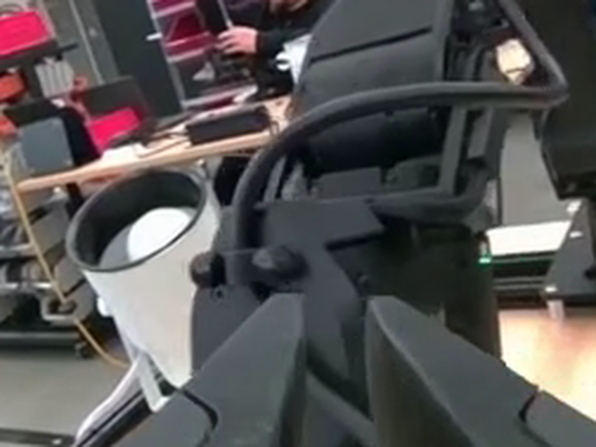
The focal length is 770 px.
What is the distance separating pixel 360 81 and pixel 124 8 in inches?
212.06

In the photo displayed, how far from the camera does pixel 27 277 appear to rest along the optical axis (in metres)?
3.080

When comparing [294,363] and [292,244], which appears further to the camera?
[292,244]

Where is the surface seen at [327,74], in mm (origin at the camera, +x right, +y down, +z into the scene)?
(11, -57, 291)

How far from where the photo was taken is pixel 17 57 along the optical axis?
283.6 cm

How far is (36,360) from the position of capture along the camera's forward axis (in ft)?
10.468

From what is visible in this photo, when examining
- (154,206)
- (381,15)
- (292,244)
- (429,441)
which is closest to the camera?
(429,441)

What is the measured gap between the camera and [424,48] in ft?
0.892

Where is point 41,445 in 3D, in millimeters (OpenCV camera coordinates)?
(-845, 729, 2492)

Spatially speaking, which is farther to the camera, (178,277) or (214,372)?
(178,277)

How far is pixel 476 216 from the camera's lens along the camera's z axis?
0.273m

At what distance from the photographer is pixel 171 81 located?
530.0cm

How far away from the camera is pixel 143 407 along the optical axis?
648mm

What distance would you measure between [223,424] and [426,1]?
24.4 cm

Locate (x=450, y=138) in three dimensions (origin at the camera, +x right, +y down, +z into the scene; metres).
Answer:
(0.050, -0.028, 0.256)

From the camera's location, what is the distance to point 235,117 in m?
2.357

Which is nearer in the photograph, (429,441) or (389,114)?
(429,441)

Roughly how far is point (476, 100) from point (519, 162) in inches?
132.93

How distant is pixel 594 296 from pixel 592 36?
7.92 inches

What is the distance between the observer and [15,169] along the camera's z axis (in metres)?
2.710

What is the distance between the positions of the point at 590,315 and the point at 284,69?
208.8cm

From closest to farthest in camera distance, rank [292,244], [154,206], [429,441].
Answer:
[429,441] < [292,244] < [154,206]

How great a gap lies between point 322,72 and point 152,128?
8.573 ft
